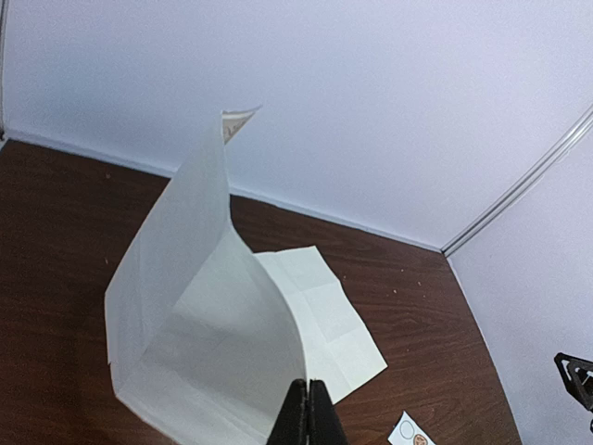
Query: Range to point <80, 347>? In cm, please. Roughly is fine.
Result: 26 cm
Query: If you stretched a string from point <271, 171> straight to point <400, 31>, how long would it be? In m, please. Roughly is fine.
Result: 0.33 m
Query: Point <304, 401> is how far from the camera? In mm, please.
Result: 77 mm
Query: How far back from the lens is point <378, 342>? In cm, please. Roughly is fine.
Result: 51 cm
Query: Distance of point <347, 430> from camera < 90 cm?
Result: Yes
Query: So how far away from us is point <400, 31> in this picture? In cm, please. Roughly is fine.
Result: 40 cm
